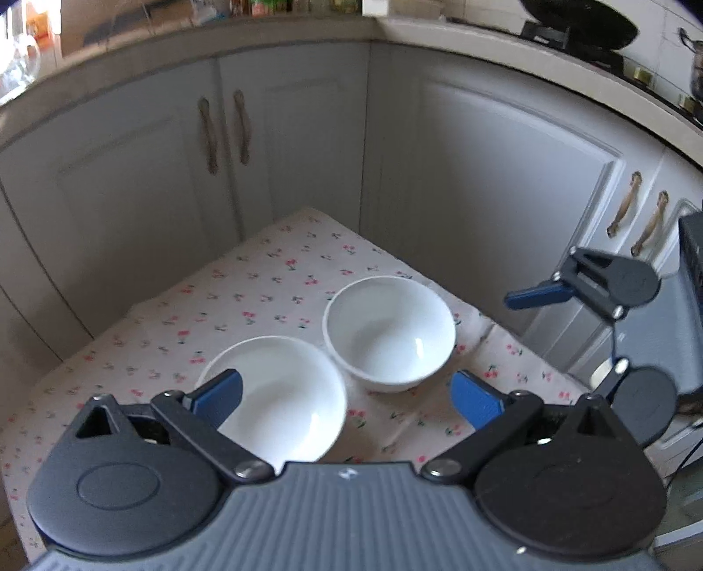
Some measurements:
From the viewpoint of this photo, pixel (401, 205) is eighty-three centimetres away.
Of the two, pixel (389, 278) and pixel (100, 202), the farther is pixel (100, 202).
The estimated depth of pixel (430, 346) from the camera is twenty-seven centimetres.
The nearer to the camera, of pixel (425, 51) and pixel (114, 171), is pixel (114, 171).
The range from the camera to pixel (98, 120) is thirty-two centimetres.
